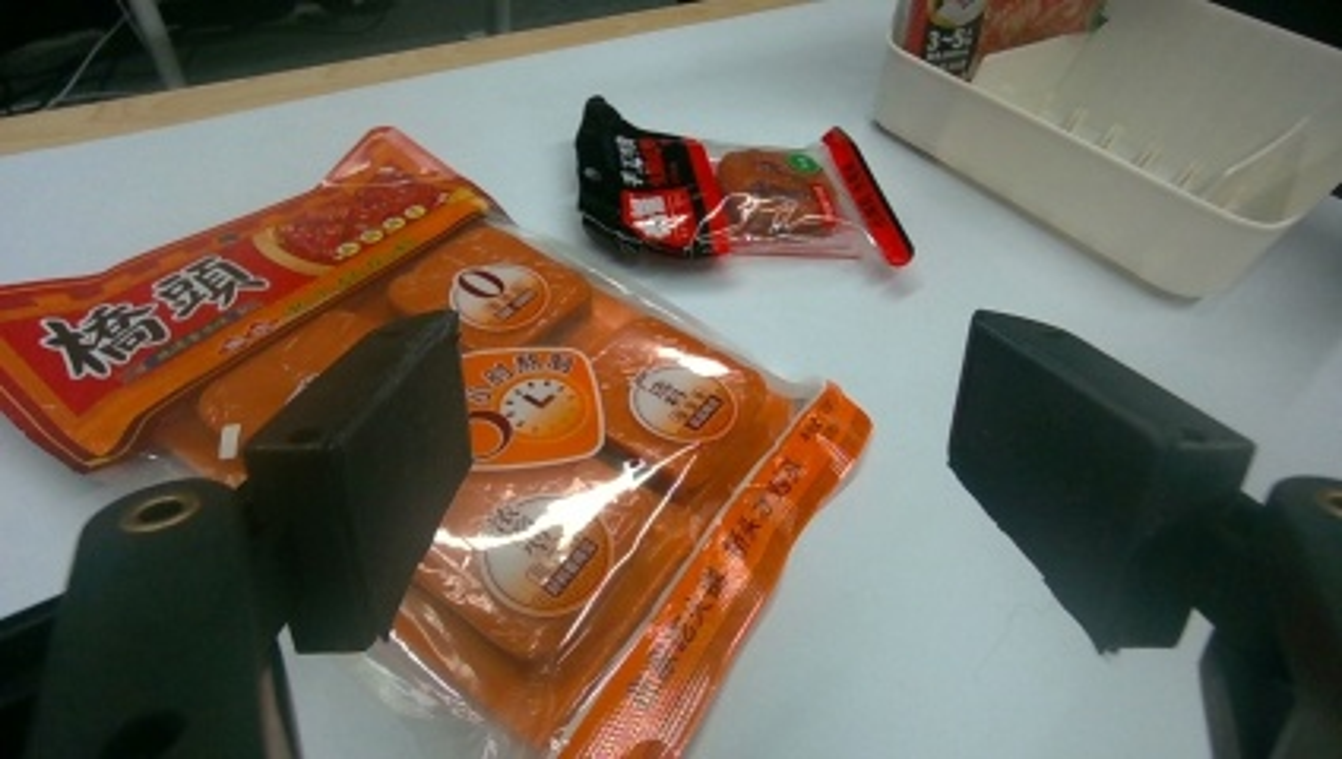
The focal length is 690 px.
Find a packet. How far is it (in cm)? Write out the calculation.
Pixel: (682, 197)
Edges: (579, 171), (890, 208)
Size in pixels = √((890 − 579)² + (208 − 171)²) = 313 px
Real size ≈ 15.1 cm
Distance from the camera = focal length × real size / size in pixels = 690 × 15.1 / 313 = 33.3 cm
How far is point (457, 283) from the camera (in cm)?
25.1
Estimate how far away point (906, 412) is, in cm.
26.8
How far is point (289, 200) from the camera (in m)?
0.30
